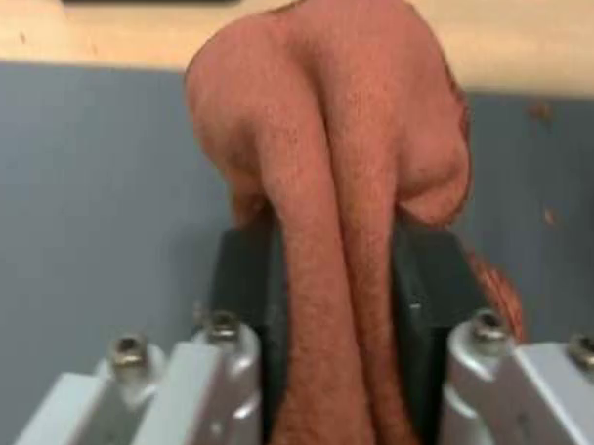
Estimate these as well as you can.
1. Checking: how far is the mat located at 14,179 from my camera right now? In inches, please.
12.6 inches
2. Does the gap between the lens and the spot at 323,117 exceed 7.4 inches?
no
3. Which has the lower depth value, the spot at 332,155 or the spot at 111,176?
the spot at 332,155
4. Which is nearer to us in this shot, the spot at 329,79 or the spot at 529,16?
the spot at 329,79
